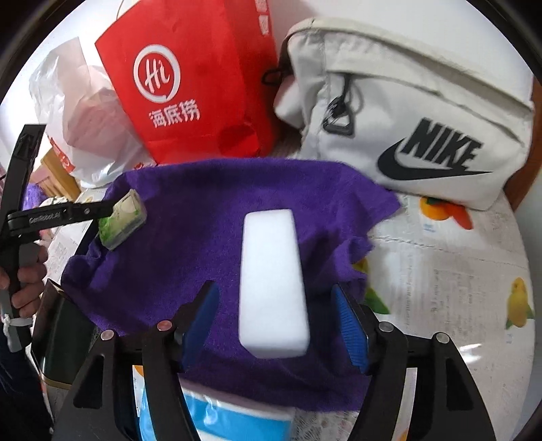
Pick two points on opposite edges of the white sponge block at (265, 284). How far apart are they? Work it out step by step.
Physical size ≈ 3.1 cm
Endpoints: (240, 286), (302, 282)
Size in the image = √((302 − 240)² + (286 − 282)²) = 62 px
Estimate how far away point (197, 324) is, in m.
0.079
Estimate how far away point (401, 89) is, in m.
0.126
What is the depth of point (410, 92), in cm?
12.4
